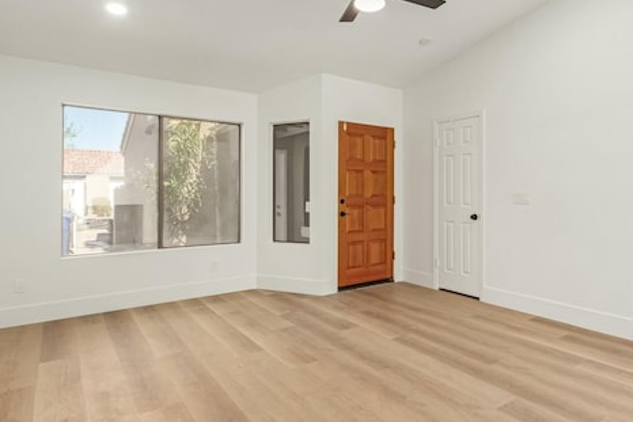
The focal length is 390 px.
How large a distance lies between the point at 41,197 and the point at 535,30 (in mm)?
5403

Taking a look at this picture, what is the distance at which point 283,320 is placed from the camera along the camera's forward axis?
13.3 feet

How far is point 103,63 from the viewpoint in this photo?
13.9 ft

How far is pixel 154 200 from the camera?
486 centimetres

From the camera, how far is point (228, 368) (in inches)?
120

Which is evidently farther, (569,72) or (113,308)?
(113,308)

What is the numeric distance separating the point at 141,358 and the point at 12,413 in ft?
2.75

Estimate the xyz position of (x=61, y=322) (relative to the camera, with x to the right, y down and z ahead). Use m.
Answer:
(-2.52, 1.10, 4.23)

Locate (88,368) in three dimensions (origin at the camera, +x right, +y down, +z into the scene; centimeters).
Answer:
(-166, 115, 313)

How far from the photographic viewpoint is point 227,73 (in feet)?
15.3

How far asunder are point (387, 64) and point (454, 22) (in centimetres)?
99

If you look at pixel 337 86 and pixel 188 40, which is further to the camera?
pixel 337 86

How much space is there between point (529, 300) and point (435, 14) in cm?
317

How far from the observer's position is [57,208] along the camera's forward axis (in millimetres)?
4279

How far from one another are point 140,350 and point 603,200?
4300 mm

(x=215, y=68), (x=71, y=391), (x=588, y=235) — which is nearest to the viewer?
(x=71, y=391)

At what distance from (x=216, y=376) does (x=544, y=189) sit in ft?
11.6

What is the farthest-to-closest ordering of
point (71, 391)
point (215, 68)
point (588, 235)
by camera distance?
point (215, 68) > point (588, 235) > point (71, 391)

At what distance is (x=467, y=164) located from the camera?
4.71 meters

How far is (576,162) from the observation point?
11.8 feet

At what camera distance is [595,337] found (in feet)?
11.1

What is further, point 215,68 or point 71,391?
point 215,68

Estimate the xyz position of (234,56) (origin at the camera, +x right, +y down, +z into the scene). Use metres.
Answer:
(-0.88, -1.70, 4.26)
